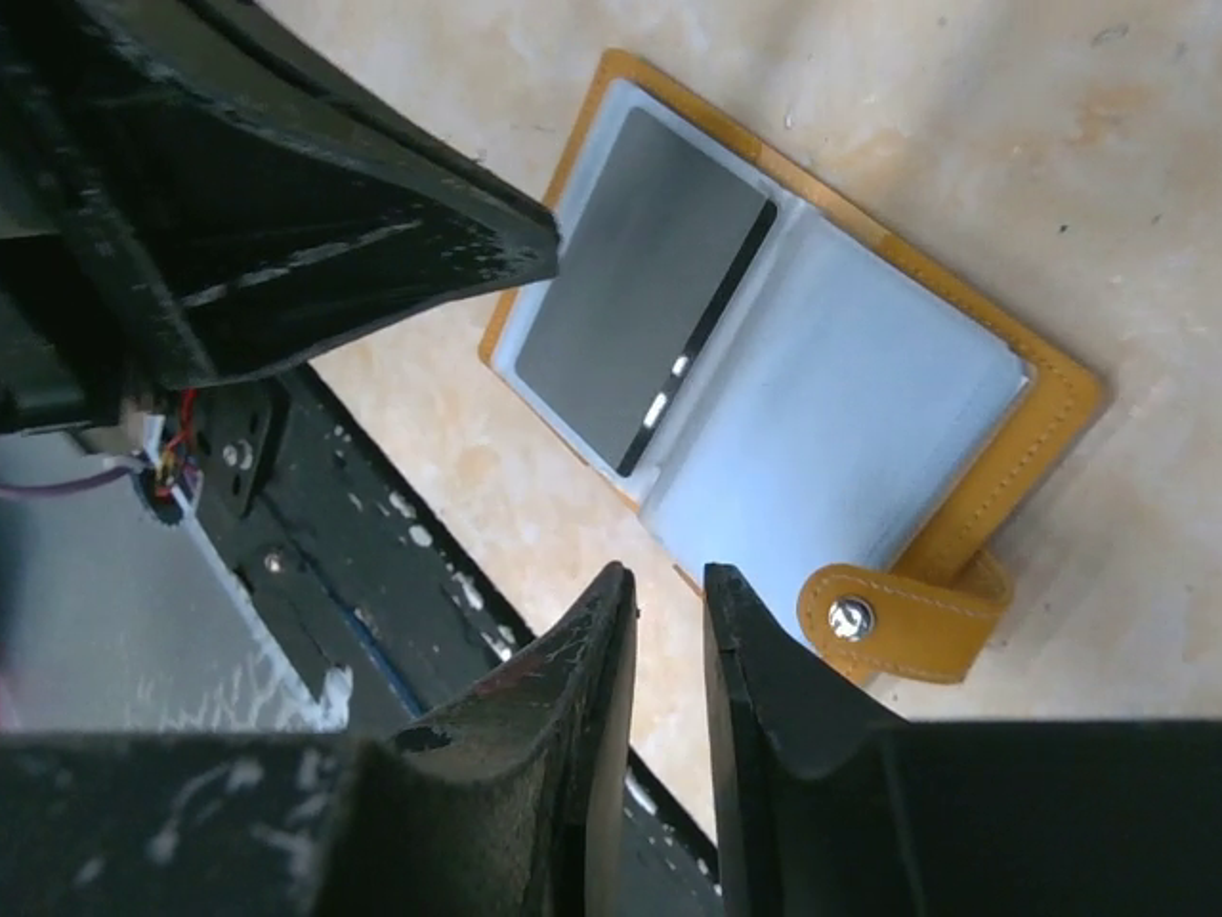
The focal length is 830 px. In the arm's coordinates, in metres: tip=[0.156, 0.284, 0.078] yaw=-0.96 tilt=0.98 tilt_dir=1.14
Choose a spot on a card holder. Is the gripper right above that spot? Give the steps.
Card holder: pixel (846, 491)
Where the gripper would land: (816, 540)
Gap right in the image ≈ 0.008 m
Gap up in the image ≈ 0.013 m
Image right, in the arm's axes = (cos(yaw), sin(yaw)) = (cos(-0.96), sin(-0.96)) = (0.574, -0.819)
Image up, in the arm's axes = (-sin(yaw), cos(yaw)) = (0.819, 0.574)
Move = gap right × image right + gap up × image up = 0.008 × (0.574, -0.819) + 0.013 × (0.819, 0.574) = (0.015, 0.001) m
Goal = tip + move = (0.156, 0.284) + (0.015, 0.001) = (0.171, 0.285) m
Length of the move = √(0.015² + 0.001²) = 0.015 m
Lined up (within 0.02 m)? 0.015 < 0.02, so yes
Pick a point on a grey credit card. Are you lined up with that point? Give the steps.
Grey credit card: pixel (673, 224)
Where the gripper would land: (816, 540)
Gap right in the image ≈ -0.043 m
Gap up in the image ≈ 0.079 m
Image right, in the arm's axes = (cos(yaw), sin(yaw)) = (cos(-0.96), sin(-0.96)) = (0.574, -0.819)
Image up, in the arm's axes = (-sin(yaw), cos(yaw)) = (0.819, 0.574)
Move = gap right × image right + gap up × image up = -0.043 × (0.574, -0.819) + 0.079 × (0.819, 0.574) = (0.040, 0.081) m
Goal = tip + move = (0.156, 0.284) + (0.040, 0.081) = (0.196, 0.365) m
Length of the move = √(0.040² + 0.081²) = 0.090 m
Lined up (within 0.02 m)? 0.090 ≥ 0.02, so no
